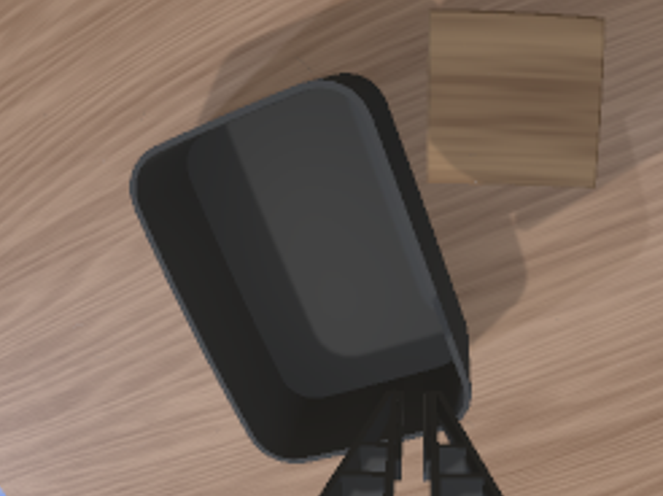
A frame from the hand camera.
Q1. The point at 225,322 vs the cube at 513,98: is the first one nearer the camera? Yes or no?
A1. no

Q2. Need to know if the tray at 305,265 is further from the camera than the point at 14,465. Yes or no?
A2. no

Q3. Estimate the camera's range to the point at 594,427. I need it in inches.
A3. about 9.2 inches

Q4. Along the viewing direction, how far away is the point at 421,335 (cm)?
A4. about 22.9 centimetres

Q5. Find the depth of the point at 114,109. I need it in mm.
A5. about 225 millimetres

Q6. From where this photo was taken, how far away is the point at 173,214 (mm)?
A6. about 207 millimetres

